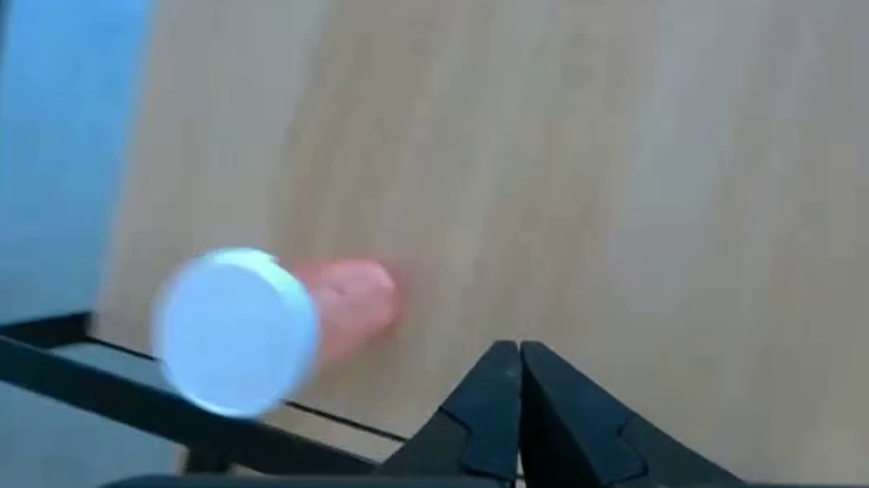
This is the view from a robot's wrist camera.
**With the gripper camera fixed, should the white cap located at x=237, y=329 be shifted right or left to centre it horizontally?**
right

**Is the 1 cm opening of the gripper wide enough for the pink bottle?**
no

